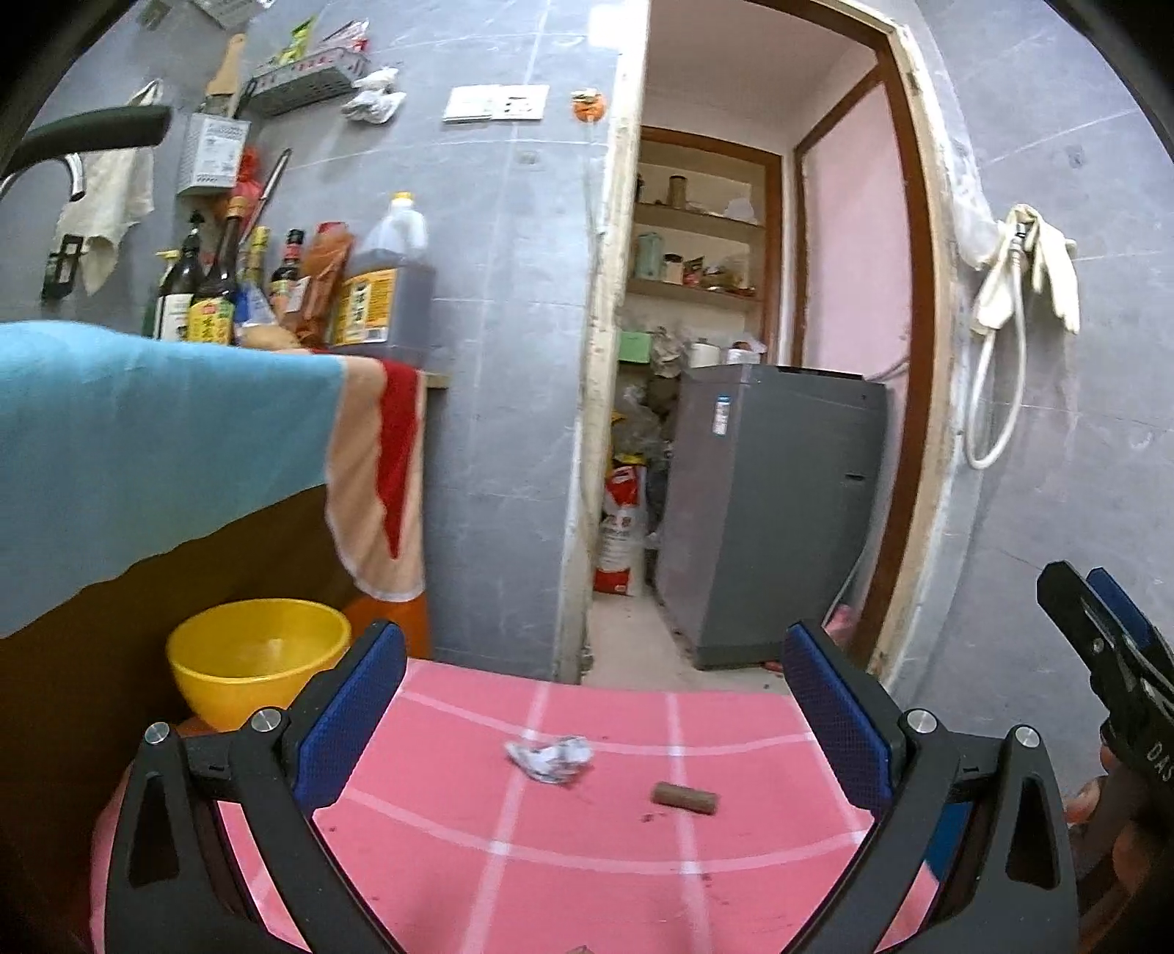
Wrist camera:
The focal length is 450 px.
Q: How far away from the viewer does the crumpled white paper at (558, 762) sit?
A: ~0.247 m
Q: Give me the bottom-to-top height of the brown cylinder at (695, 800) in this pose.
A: ~0.015 m
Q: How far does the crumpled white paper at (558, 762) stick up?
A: ~0.023 m
